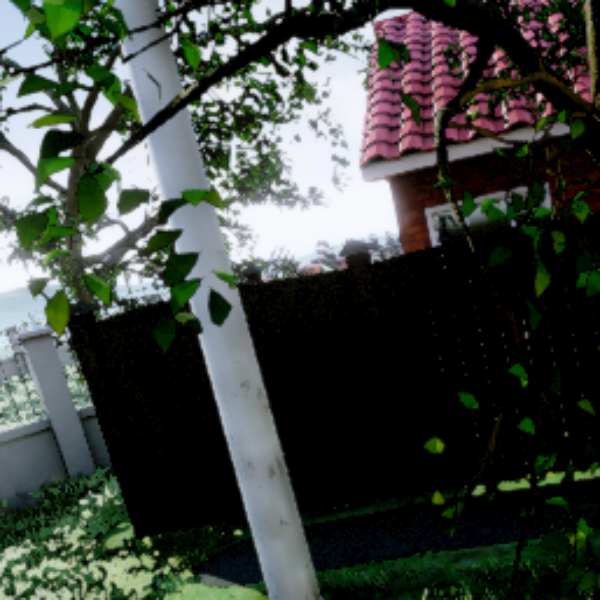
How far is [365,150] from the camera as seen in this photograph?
12523 mm

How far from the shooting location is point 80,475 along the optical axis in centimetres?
1184

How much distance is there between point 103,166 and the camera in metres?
1.17

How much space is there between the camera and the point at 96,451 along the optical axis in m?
12.1

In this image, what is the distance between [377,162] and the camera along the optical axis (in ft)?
40.5

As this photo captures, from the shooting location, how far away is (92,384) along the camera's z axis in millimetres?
8131

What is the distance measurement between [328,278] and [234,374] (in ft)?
11.4

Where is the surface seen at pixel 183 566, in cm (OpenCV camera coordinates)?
(-117, 274, 747)

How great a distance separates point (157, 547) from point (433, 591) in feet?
12.5

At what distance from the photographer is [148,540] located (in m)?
8.38

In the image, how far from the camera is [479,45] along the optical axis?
2656mm

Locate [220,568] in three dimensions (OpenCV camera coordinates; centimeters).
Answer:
(-76, 265, 713)

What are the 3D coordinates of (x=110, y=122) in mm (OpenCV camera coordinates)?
(-7356, -6755, 33422)

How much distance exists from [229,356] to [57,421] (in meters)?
8.56

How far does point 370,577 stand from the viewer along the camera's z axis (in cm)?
595
